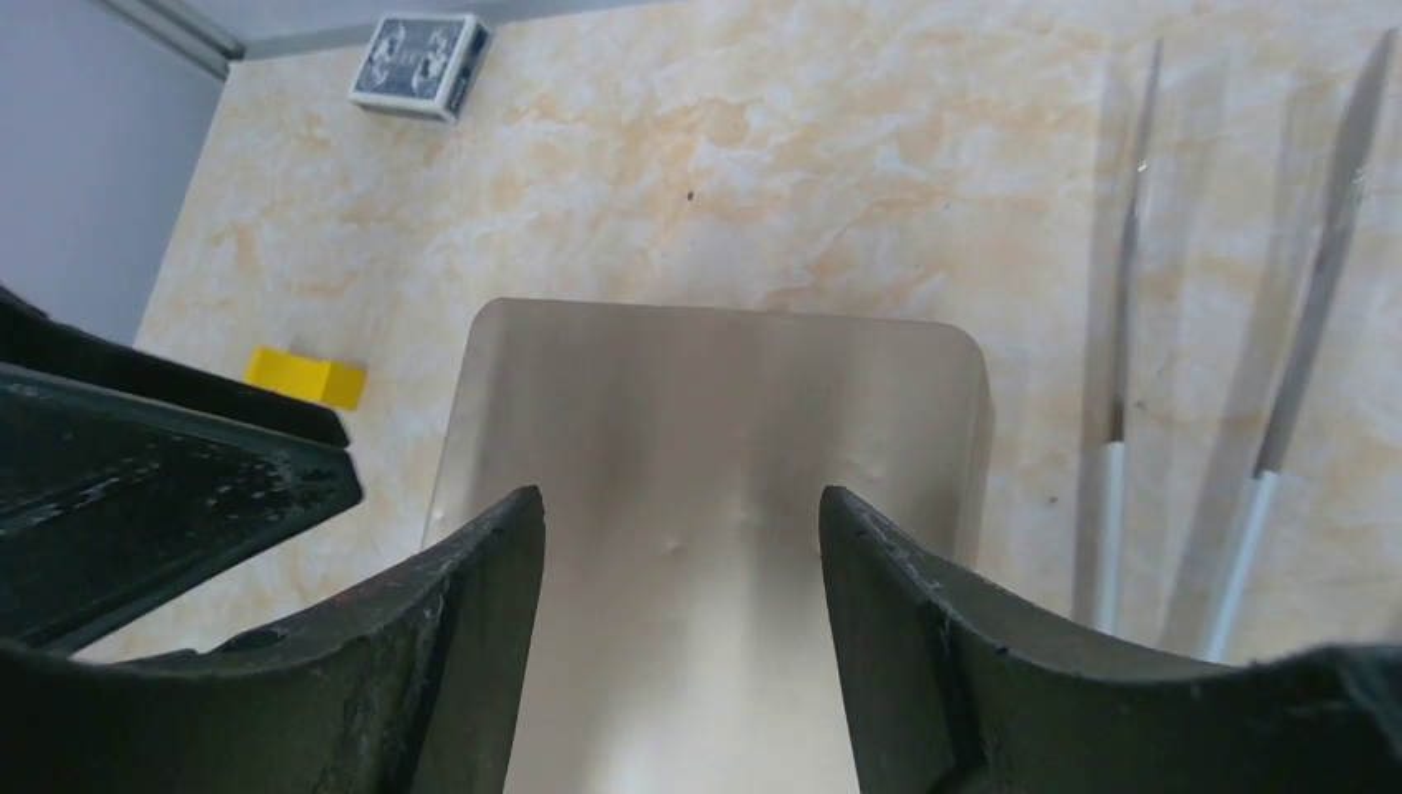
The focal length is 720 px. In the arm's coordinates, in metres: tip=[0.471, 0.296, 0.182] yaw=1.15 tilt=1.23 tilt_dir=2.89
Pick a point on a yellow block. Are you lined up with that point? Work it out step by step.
Yellow block: pixel (318, 381)
Where the gripper would land, going straight down: (805, 550)
Offset right in the picture ≈ -0.299 m
Offset up in the picture ≈ 0.114 m
Picture right, in the arm's axes = (cos(yaw), sin(yaw)) = (cos(1.15), sin(1.15)) = (0.408, 0.913)
Picture up, in the arm's axes = (-sin(yaw), cos(yaw)) = (-0.913, 0.408)
Move = offset right · picture right + offset up · picture up = -0.299 · (0.408, 0.913) + 0.114 · (-0.913, 0.408) = (-0.226, -0.226) m
Goal = tip + move = (0.471, 0.296) + (-0.226, -0.226) = (0.245, 0.070) m
Length of the move = √((-0.226)² + (-0.226)²) = 0.320 m
Lined up (within 0.02 m)? 0.320 ≥ 0.02, so no
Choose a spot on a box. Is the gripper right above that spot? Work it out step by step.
Box: pixel (425, 50)
Where the gripper would land, going straight down: (805, 550)
Offset right in the picture ≈ -0.242 m
Offset up in the picture ≈ 0.325 m
Picture right, in the arm's axes = (cos(yaw), sin(yaw)) = (cos(1.15), sin(1.15)) = (0.408, 0.913)
Picture up, in the arm's axes = (-sin(yaw), cos(yaw)) = (-0.913, 0.408)
Move = offset right · picture right + offset up · picture up = -0.242 · (0.408, 0.913) + 0.325 · (-0.913, 0.408) = (-0.395, -0.088) m
Goal = tip + move = (0.471, 0.296) + (-0.395, -0.088) = (0.076, 0.208) m
Length of the move = √((-0.395)² + (-0.088)²) = 0.405 m
Lined up (within 0.02 m)? 0.405 ≥ 0.02, so no
